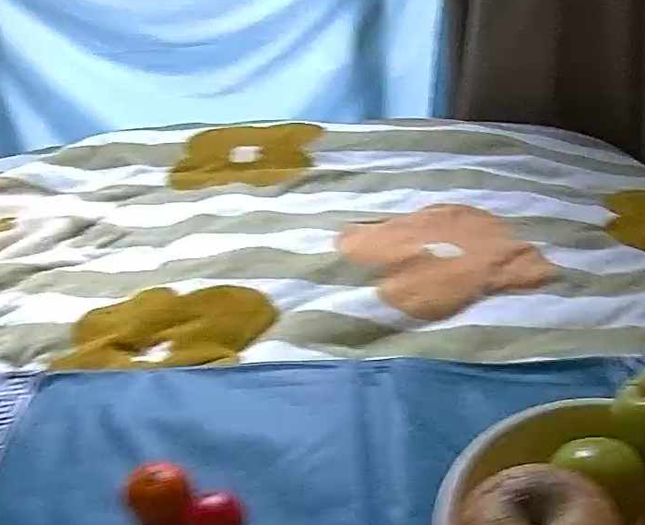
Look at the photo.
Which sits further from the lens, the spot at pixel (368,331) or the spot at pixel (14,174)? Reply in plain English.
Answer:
Comparing the spot at pixel (368,331) and the spot at pixel (14,174), the more distant object is the spot at pixel (14,174).
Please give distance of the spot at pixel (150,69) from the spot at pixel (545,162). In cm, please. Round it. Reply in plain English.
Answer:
Between the spot at pixel (150,69) and the spot at pixel (545,162), the distance is 93 centimetres.
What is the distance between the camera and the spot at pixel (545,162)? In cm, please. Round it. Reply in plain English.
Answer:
Relative to the camera, the spot at pixel (545,162) sits at a depth of 118 centimetres.
